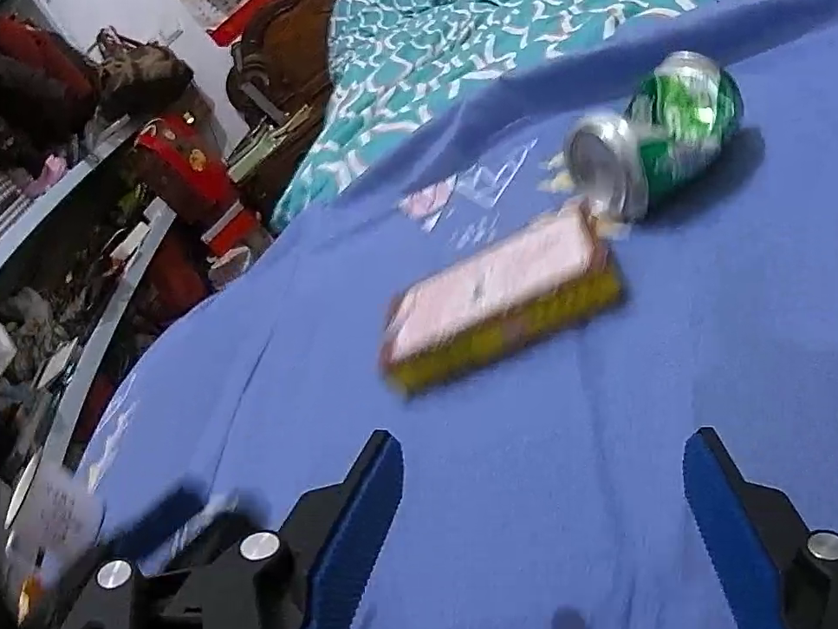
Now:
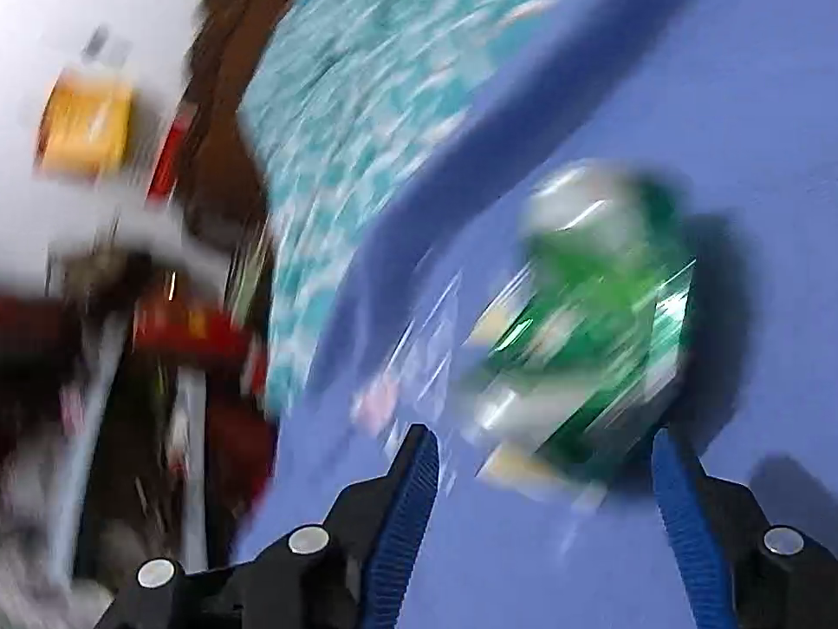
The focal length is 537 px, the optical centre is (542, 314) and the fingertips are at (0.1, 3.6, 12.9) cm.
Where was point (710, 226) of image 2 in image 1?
[740, 132]
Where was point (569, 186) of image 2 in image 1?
[677, 62]
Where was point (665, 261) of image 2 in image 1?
[722, 104]
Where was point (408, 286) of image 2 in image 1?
[489, 139]
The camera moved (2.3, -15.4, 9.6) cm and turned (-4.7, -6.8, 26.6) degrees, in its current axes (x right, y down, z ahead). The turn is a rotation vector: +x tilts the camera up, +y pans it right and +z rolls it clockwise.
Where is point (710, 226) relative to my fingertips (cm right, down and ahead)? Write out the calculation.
In image 1: (740, 132)
Lens distortion: too large to triangulate
Estimated depth ≈ 18.3 cm
Right of the camera ≈ 6.0 cm
Down from the camera ≈ -3.1 cm
From the fingertips = (right, down, depth) - fingertips = (6.0, -3.1, 18.3) - (0.1, 3.6, 12.9) = (5.9, -6.7, 5.4) cm
Between the fingers? no
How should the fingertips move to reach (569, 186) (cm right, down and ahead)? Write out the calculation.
In image 1: (677, 62)
Lens distortion: too large to triangulate
Estimated depth ≈ 16.2 cm
Right of the camera = (x - centre x) · depth / focal length = (569 - 542) · 16.2 / 537 = 0.8 cm
Down from the camera = (y - centre y) · depth / focal length = (186 - 314) · 16.2 / 537 = -3.9 cm
From the fingertips = (right, down, depth) - fingertips = (0.8, -3.9, 16.2) - (0.1, 3.6, 12.9) = (0.7, -7.5, 3.3) cm
Between the fingers? no
